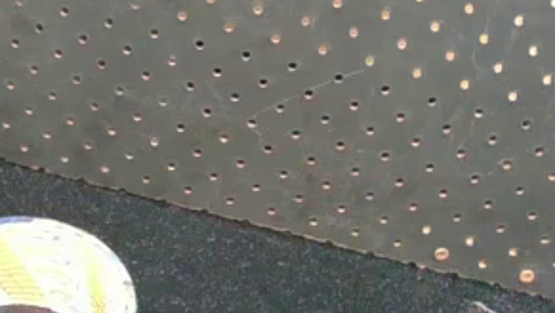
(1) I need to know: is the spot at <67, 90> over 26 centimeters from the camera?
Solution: Yes
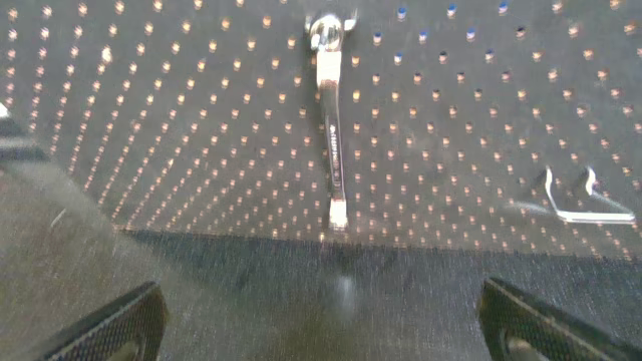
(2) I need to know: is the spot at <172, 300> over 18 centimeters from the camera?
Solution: Yes
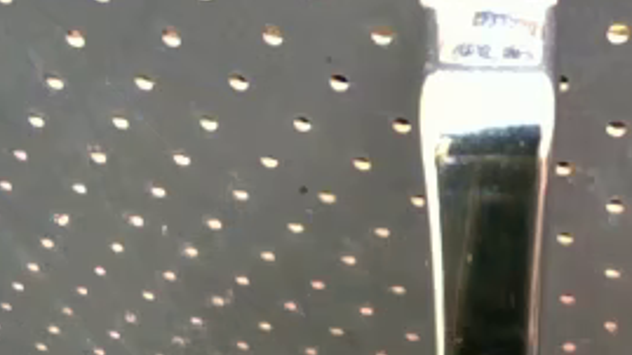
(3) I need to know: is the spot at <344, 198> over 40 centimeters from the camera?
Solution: No
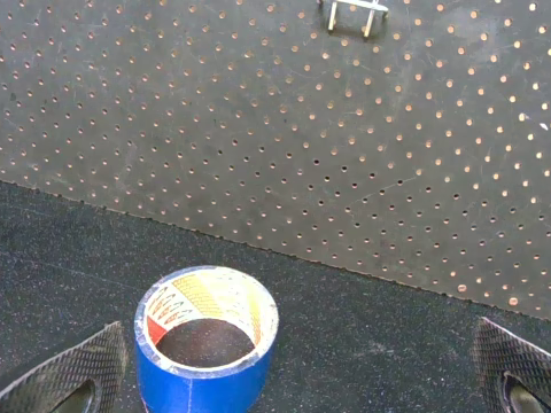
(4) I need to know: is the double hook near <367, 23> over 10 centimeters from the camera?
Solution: Yes
